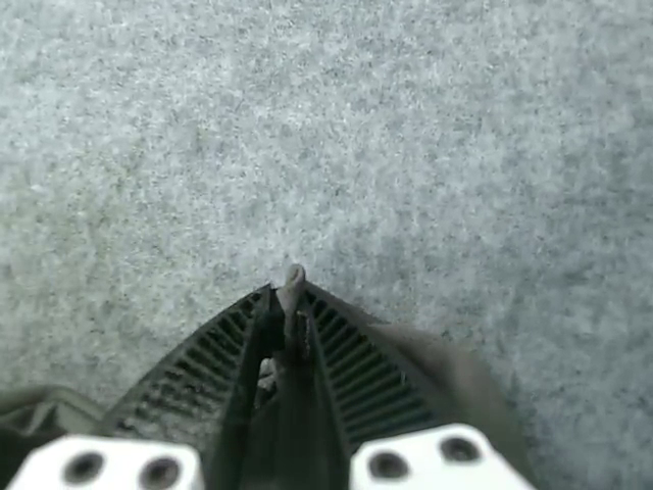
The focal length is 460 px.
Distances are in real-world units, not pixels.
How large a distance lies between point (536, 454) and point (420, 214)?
7.1 centimetres

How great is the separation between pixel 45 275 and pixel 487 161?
0.14m

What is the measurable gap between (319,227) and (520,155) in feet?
0.20

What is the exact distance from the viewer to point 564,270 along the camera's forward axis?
12.9 centimetres

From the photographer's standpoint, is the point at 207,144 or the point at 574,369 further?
the point at 207,144

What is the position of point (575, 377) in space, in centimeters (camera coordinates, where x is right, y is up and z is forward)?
(6.8, -3.7, 12.5)

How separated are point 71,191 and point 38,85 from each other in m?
0.04

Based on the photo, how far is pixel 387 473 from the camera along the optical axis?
0.07 m

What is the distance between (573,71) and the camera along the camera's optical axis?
135mm

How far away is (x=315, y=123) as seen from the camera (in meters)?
0.14

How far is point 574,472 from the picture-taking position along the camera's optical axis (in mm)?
122

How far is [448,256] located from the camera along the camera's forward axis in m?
0.13

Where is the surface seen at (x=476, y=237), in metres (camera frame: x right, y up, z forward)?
(0.045, 0.000, 0.134)

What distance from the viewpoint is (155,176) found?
152 mm

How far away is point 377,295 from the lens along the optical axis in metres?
0.14

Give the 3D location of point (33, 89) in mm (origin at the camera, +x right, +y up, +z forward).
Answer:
(-101, 53, 164)

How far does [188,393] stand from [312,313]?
3.9 cm

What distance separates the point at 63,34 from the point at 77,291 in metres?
0.09

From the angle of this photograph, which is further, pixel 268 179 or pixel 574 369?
pixel 268 179

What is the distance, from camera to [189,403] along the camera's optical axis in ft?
0.29
